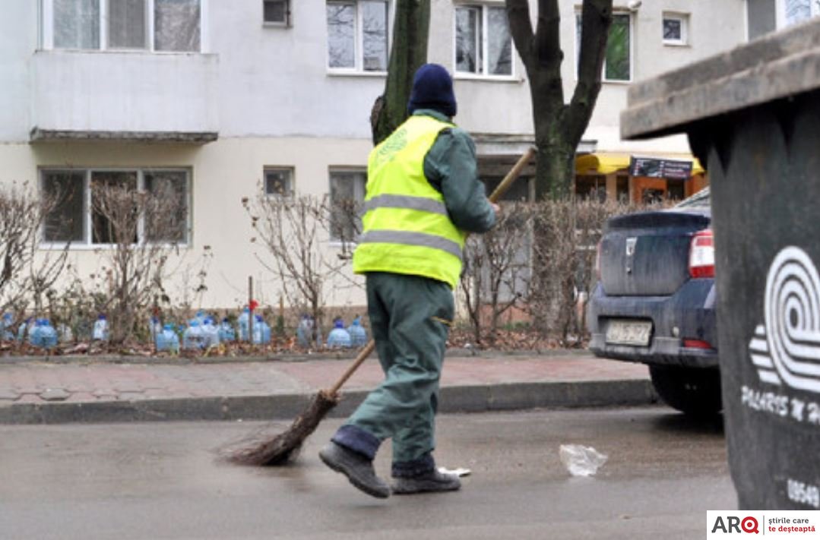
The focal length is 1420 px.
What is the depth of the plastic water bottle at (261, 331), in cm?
1301.6
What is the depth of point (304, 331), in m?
12.992
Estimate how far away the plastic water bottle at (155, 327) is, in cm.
1245.3
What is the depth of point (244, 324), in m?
13.000
